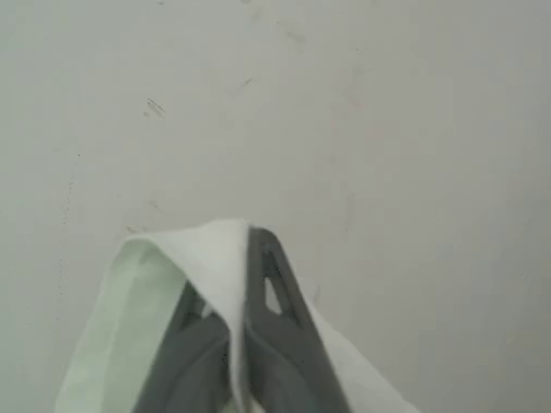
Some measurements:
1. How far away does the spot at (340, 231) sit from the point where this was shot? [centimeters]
43.4 centimeters, roughly.
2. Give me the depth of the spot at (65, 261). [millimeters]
The camera is 383 millimeters from the spot at (65, 261).
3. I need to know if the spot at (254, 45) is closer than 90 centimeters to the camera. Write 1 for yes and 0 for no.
1
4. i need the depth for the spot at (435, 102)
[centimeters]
It's 42.7 centimeters away.
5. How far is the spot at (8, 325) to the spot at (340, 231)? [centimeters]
The distance is about 25.7 centimeters.
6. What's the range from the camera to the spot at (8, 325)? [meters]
Approximately 0.389 meters.
